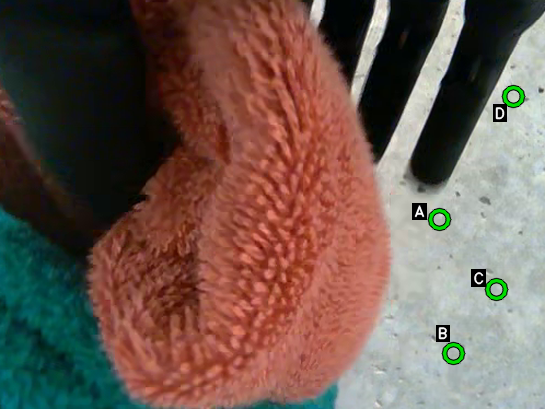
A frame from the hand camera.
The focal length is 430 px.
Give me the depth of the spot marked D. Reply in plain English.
Looks like 19.3 inches.
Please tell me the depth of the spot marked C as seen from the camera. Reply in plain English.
It's about 19.0 inches away.
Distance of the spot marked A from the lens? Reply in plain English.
About 19.4 inches.
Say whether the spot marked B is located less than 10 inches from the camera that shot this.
Nope
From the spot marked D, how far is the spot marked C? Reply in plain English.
Looks like 8.8 inches.
